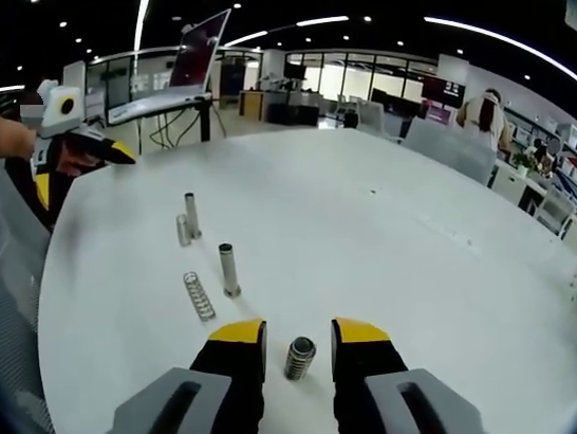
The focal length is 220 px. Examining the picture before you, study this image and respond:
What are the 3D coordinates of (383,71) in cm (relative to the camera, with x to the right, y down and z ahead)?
(240.7, -376.3, 450.5)

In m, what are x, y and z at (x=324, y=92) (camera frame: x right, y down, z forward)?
(1.001, -3.466, 5.507)

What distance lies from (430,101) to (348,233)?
3.644 metres

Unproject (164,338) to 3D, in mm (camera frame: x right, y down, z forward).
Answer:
(-105, 101, 148)

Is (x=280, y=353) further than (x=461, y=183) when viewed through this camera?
No

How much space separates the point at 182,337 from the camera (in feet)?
0.501

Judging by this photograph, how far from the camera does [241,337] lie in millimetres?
83

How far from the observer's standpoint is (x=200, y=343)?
0.497 ft

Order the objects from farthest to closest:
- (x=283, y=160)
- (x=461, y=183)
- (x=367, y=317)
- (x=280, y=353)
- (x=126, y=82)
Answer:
(x=126, y=82), (x=461, y=183), (x=283, y=160), (x=367, y=317), (x=280, y=353)

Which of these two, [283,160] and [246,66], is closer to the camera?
[283,160]

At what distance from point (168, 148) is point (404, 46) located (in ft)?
19.864

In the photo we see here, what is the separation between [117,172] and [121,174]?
0.029 metres

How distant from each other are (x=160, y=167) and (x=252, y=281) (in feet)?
1.303

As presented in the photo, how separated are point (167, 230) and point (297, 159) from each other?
368 millimetres

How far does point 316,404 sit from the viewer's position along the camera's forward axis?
117 mm

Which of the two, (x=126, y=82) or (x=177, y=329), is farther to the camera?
(x=126, y=82)

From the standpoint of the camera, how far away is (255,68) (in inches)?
200.12

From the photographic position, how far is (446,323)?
0.174m

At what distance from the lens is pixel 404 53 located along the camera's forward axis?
3.954m

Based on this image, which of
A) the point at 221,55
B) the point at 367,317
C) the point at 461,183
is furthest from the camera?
the point at 221,55

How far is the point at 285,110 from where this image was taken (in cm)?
474.9

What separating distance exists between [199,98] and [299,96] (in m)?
5.151

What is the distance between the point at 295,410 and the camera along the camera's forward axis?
0.113 meters
